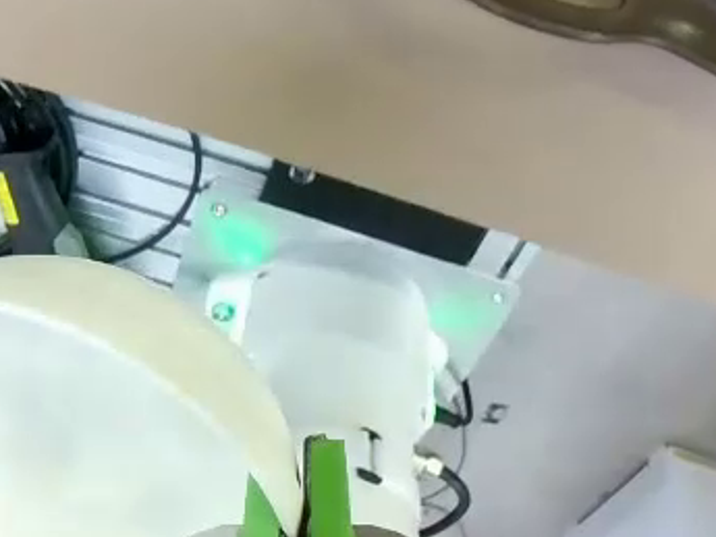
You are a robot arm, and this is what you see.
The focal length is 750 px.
What's the depth of the point at [712, 384] in this frame? Report lengths in inches.
Answer: 66.9 in or so.
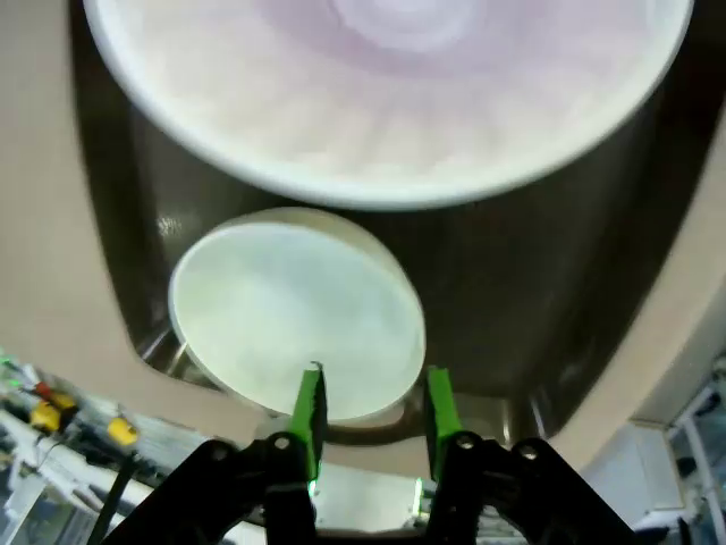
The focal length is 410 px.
What's the depth of the bowl at pixel [297, 312] in this frame? Report lengths in inches.
Answer: 6.6 in or so.
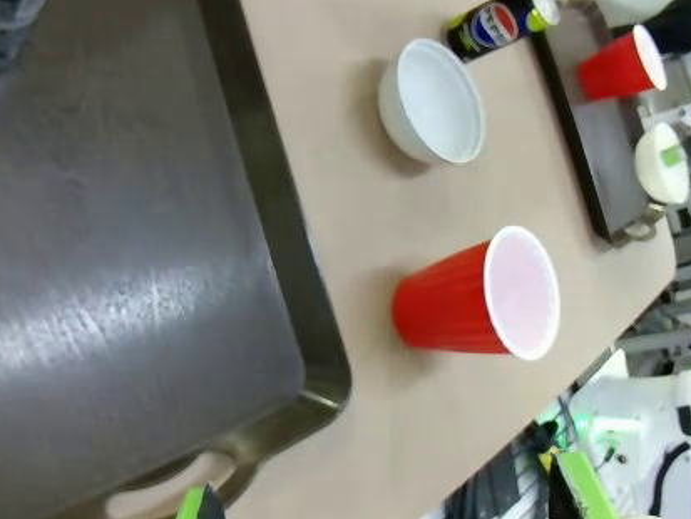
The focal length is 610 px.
What's the depth of the can at pixel [504, 24] in this frame? Report lengths in inches.
Answer: 22.0 in or so.
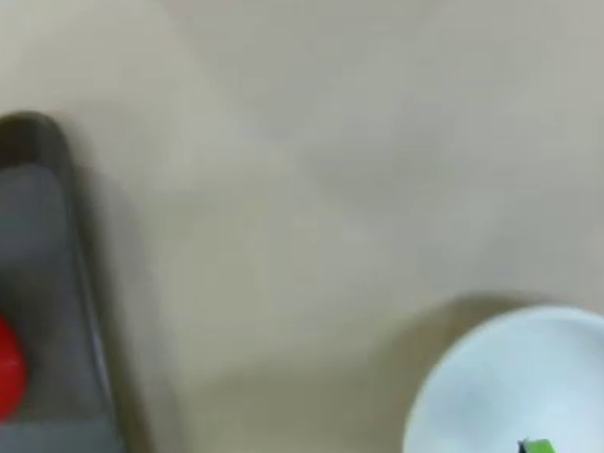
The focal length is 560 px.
What's the depth of the pale bowl at pixel [537, 396] in this frame? Report lengths in inches.
Answer: 9.2 in or so.
